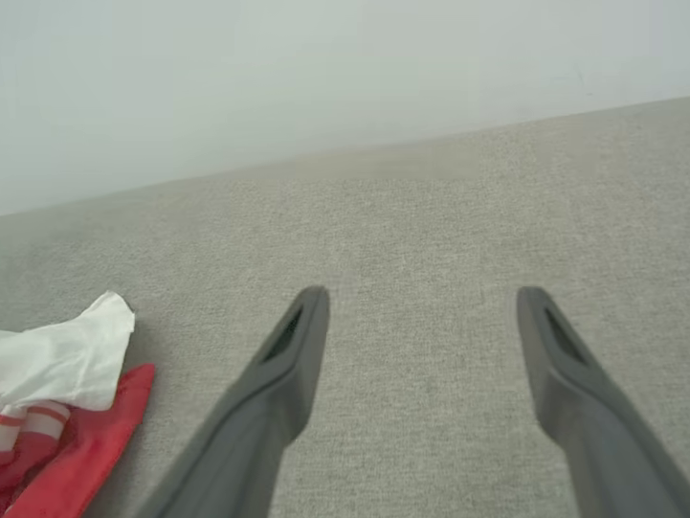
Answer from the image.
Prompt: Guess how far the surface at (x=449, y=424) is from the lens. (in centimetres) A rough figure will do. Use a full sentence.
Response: The distance between the lens and the surface at (x=449, y=424) is 21 centimetres.

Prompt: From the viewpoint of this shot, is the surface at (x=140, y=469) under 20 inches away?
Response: Yes

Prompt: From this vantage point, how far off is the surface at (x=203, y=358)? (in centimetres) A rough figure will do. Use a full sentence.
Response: The surface at (x=203, y=358) appears at a camera distance of 28 centimetres.

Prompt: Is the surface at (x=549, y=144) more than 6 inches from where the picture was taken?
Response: Yes

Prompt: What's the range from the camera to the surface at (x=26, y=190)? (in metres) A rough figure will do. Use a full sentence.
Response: Seen from the camera, the surface at (x=26, y=190) lies at a depth of 0.80 metres.

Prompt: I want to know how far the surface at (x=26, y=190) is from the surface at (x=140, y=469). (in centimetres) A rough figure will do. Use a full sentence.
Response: The surface at (x=140, y=469) lies at a distance from the surface at (x=26, y=190) of about 72 centimetres.

